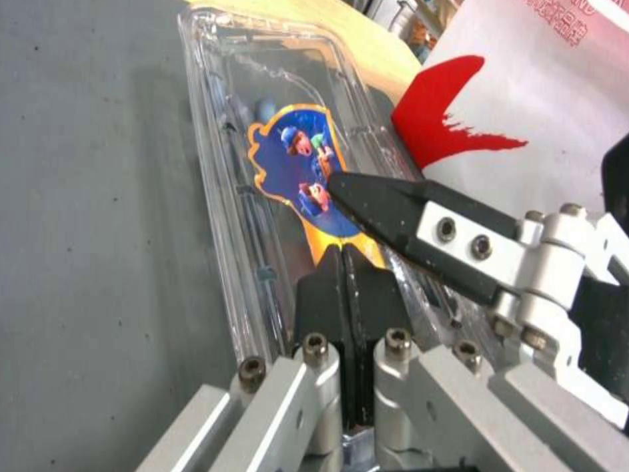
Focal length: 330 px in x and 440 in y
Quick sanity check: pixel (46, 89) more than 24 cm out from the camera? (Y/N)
N
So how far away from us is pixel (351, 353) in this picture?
9.3 cm or so.
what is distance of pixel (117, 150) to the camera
The depth is 14.4 cm.
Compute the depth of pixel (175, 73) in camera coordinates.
I'd say 19.3 cm.
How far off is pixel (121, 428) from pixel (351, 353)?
That's roughly 7.1 cm.
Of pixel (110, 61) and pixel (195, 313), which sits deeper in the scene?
The farther one is pixel (110, 61).
